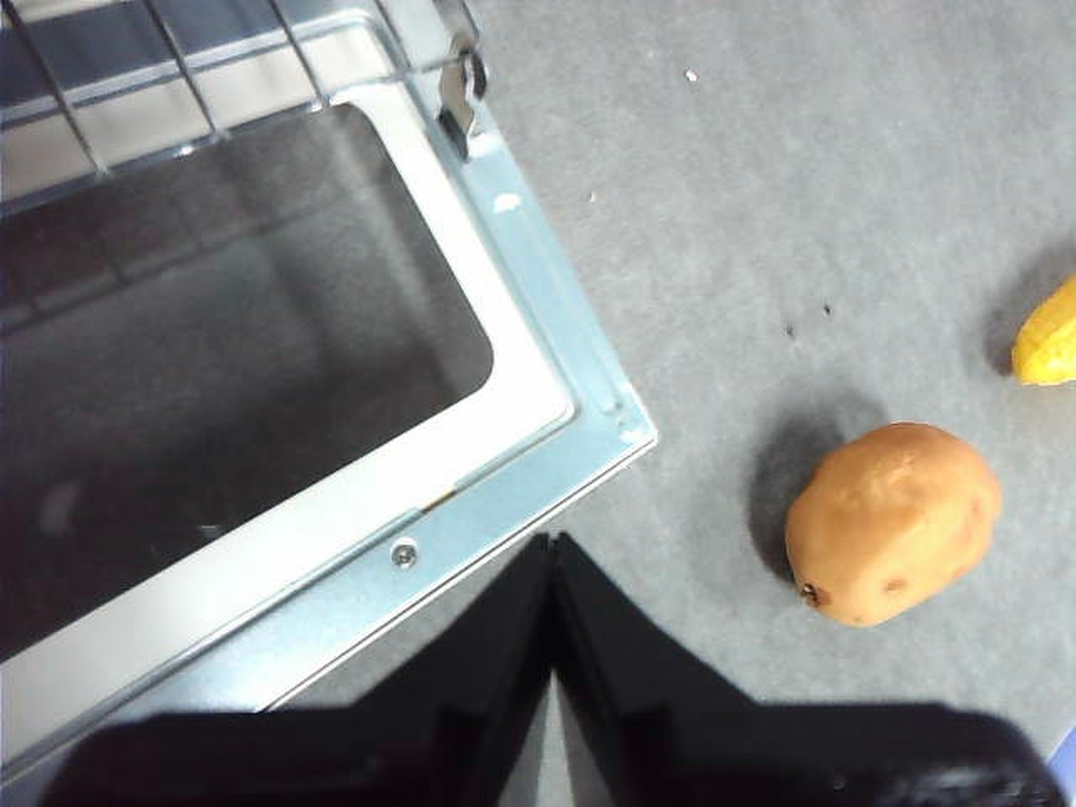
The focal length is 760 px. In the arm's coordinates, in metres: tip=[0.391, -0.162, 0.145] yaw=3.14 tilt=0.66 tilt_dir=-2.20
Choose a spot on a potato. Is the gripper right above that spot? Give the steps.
Potato: at (895, 513)
Where the gripper would land: (422, 565)
Error right in the picture ≈ 0.169 m
Error up in the picture ≈ 0.013 m
Picture right, in the arm's axes = (cos(yaw), sin(yaw)) = (cos(3.14), sin(3.14)) = (-1.000, 0.002)
Picture up, in the arm's axes = (-sin(yaw), cos(yaw)) = (-0.002, -1.000)
Move = error right × picture right + error up × picture up = 0.169 × (-1.000, 0.002) + 0.013 × (-0.002, -1.000) = (-0.169, -0.013) m
Goal = tip + move = (0.391, -0.162) + (-0.169, -0.013) = (0.222, -0.175) m
Length of the move = √((-0.169)² + (-0.013)²) = 0.169 m
Lined up (within 0.02 m)? 0.169 ≥ 0.02, so no
